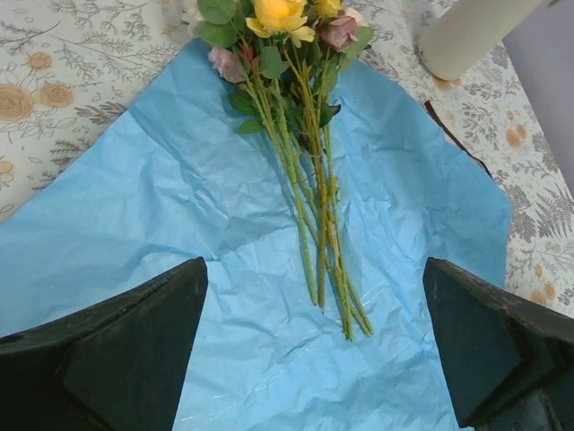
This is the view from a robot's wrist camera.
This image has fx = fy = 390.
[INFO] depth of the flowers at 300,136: 18.8 in
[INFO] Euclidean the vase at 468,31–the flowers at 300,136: 13.0 in
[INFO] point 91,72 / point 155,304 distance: 15.7 in
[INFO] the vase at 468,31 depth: 22.2 in
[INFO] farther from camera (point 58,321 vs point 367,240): point 367,240
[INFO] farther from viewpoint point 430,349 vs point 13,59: point 430,349
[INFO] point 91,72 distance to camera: 16.7 in
